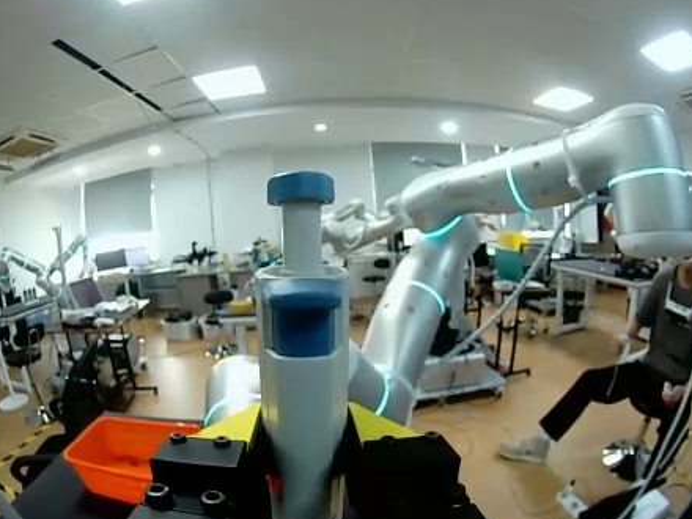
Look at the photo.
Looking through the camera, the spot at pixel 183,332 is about 3.37 metres away.
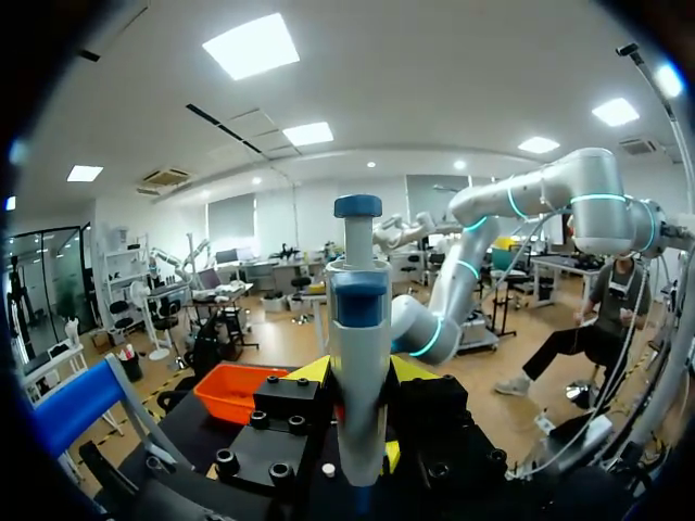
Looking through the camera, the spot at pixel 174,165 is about 2.43 metres away.
